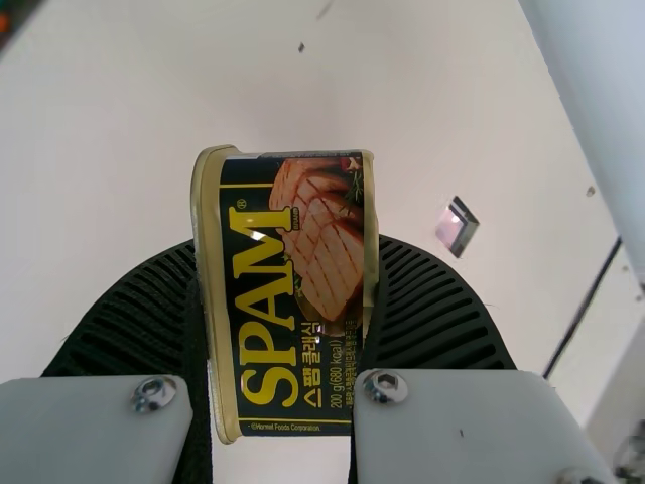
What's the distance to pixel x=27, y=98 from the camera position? 22.1 cm
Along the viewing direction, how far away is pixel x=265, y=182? 10.3 cm
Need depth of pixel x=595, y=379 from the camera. 79.6 cm
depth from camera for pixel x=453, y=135 41.2 cm
